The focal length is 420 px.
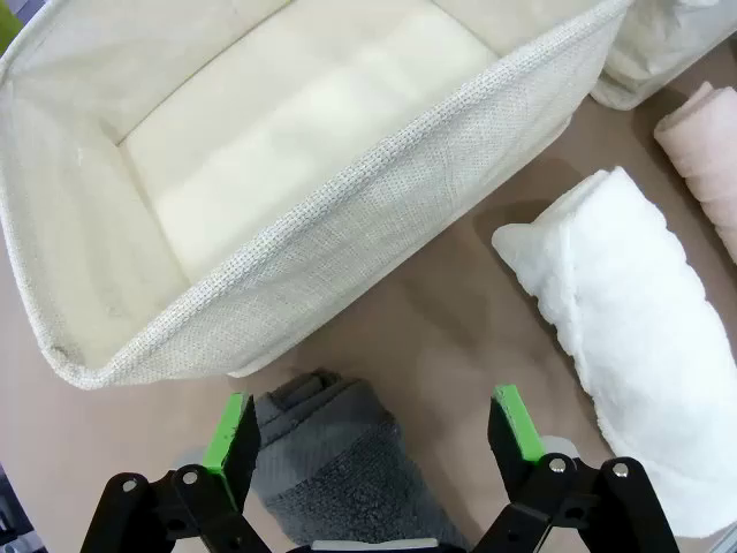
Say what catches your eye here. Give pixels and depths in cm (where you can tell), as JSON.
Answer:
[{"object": "grey towel", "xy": [333, 471]}, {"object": "white towel", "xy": [633, 333], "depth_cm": 15.7}]

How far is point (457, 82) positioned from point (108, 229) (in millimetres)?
233

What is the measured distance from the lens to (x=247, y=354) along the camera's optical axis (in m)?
0.185

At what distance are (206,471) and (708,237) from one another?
0.316 meters

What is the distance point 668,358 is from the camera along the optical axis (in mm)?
150

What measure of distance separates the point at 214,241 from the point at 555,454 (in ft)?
0.752

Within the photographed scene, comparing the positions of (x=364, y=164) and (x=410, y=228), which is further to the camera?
(x=410, y=228)

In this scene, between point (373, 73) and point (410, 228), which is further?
point (373, 73)

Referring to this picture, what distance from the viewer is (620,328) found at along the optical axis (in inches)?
6.33

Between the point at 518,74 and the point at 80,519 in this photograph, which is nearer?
the point at 518,74

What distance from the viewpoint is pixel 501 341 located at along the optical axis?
0.233m

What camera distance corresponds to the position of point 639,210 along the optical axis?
0.158 m

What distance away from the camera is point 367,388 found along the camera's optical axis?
21.3cm

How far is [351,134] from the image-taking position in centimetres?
25.2

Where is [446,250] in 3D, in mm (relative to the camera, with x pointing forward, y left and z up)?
(243, -46, 19)

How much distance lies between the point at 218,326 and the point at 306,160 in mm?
146

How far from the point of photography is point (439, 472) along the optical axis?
0.749ft

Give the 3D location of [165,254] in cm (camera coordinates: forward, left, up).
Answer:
(25.0, 13.2, 1.9)
